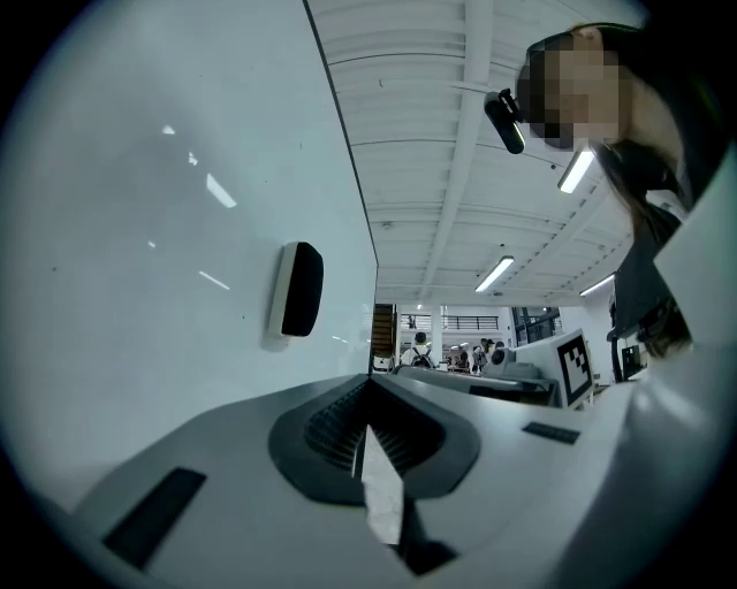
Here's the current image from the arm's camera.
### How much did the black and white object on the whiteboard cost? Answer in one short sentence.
The photo can't show what it cost.

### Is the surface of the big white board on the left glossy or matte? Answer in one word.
Glossy

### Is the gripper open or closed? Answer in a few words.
It looks closed.

### From where this photo was taken, how far away is pixel [448, 290], in millimeters? Answer in JSON.
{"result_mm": 4013}

### I want to know how far pixel [245, 290] is from the camera. Measure in millimeters. Answer in JSON.
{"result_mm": 147}

### Estimate depth: the eraser at [301, 288]. Measure in millimeters. Answer in JSON.
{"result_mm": 194}

